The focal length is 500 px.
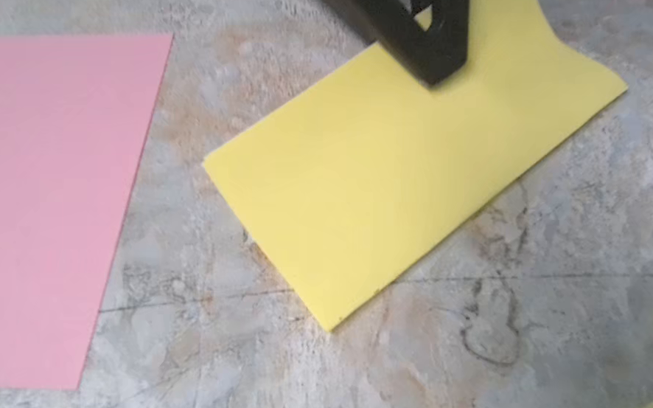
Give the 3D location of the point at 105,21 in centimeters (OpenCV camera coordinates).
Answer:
(-8.6, -6.6, 19.1)

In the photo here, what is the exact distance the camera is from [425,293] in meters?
0.122

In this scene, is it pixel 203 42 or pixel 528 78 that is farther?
pixel 203 42

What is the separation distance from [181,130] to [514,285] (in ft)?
0.352

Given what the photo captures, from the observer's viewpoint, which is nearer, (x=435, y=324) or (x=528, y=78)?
(x=435, y=324)

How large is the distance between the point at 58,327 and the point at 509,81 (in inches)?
5.68

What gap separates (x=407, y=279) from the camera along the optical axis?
0.128 meters

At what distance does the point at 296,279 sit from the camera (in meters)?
0.127

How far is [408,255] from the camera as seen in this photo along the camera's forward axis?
0.130 metres

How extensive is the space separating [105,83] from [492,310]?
0.143 m

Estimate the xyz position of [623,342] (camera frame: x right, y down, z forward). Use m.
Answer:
(0.068, 0.030, 0.115)

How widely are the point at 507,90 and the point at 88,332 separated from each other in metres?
0.135

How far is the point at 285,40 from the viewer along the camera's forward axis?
0.180 m

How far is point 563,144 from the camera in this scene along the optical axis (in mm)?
149

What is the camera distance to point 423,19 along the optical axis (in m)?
0.153

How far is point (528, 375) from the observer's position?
0.368ft

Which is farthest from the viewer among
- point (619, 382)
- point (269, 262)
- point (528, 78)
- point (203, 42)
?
point (203, 42)

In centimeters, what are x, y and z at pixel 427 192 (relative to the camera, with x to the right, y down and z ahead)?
(2.8, -0.3, 13.9)

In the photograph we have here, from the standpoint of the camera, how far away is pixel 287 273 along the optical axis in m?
0.127

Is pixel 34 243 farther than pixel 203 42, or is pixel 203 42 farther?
pixel 203 42

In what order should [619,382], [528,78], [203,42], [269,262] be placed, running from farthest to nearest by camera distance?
[203,42] > [528,78] > [269,262] > [619,382]

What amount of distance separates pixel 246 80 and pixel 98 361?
0.314 ft

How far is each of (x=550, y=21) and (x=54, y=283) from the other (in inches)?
6.98
